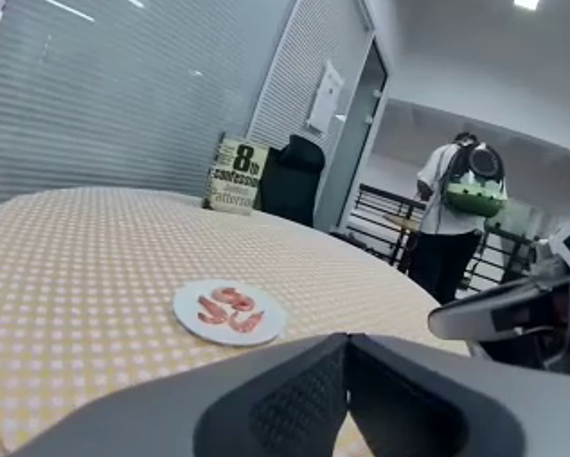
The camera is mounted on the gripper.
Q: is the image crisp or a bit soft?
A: a bit soft and blurry
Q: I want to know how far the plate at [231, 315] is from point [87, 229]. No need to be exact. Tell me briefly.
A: 0.34 meters
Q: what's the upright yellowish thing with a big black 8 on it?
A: a book
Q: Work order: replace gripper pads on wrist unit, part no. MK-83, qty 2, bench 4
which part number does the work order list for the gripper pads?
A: The work order lists part number MK-83.
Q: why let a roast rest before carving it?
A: Resting lets the juices settle back into the meat so fewer run out when it's cut.
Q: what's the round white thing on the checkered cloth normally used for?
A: serving or holding food
